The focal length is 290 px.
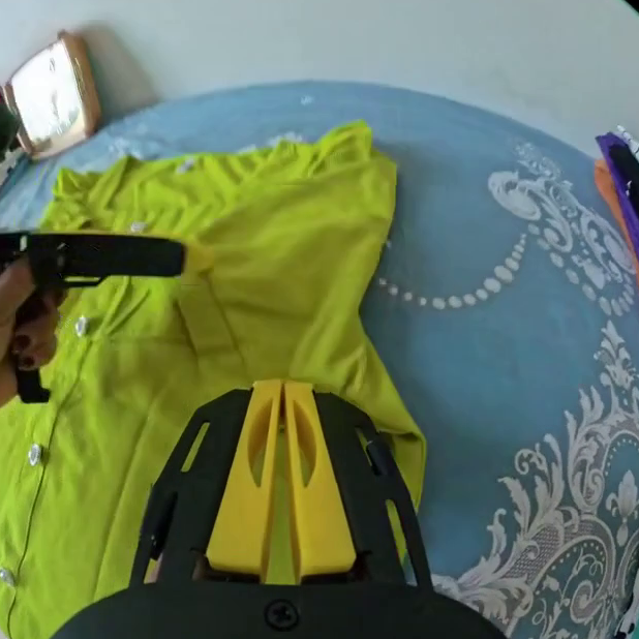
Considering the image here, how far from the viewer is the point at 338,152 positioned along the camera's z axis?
0.306 meters

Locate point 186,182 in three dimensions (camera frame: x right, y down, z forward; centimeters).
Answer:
(-17.5, -20.0, 36.4)

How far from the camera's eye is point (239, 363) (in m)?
0.211

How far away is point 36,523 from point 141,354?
0.668 feet

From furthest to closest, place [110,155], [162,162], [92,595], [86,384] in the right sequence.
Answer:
[110,155]
[162,162]
[86,384]
[92,595]

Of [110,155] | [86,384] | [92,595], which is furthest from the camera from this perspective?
[110,155]

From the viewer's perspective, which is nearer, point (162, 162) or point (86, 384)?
point (86, 384)

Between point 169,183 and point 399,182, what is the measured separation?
30.7 cm

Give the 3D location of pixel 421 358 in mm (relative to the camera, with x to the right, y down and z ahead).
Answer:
(79, 27, 216)

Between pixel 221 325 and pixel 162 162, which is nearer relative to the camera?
pixel 221 325

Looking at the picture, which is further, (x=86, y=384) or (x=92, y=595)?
(x=86, y=384)

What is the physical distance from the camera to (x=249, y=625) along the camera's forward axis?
0.030m

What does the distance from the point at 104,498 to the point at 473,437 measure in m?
0.290

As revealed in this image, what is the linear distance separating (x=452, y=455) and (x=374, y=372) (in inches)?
3.18

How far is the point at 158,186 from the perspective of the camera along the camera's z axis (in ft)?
1.207

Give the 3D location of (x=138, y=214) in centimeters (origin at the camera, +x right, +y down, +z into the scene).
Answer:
(-23.5, -15.4, 33.8)

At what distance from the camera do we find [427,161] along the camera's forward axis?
36.2 centimetres

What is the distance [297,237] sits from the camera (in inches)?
10.20

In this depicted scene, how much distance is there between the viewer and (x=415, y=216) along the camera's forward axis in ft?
0.993

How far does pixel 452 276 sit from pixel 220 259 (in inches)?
8.25

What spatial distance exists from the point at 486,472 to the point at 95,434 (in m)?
0.316

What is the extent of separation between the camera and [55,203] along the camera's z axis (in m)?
0.365

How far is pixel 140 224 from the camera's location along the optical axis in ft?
1.047
